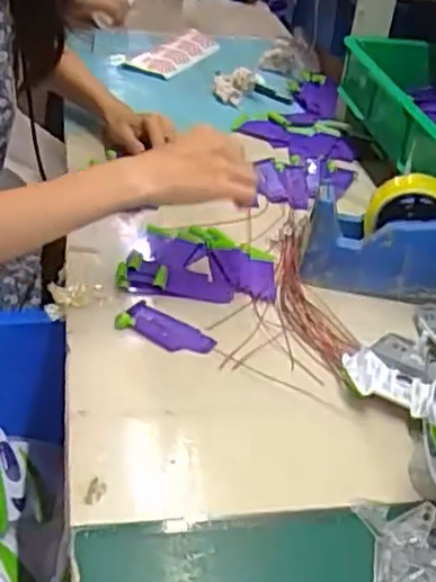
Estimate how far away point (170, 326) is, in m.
0.683
